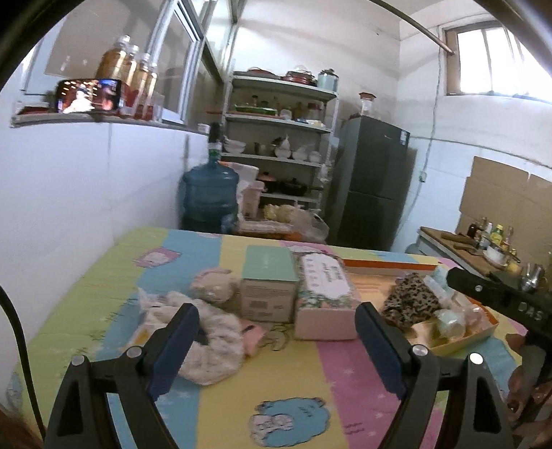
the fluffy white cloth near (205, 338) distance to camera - 19.7 cm
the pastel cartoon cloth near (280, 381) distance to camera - 18.1 cm
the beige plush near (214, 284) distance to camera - 24.4 cm
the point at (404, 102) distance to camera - 198.0 cm
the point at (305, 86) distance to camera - 172.8 cm
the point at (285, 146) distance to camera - 192.1 cm
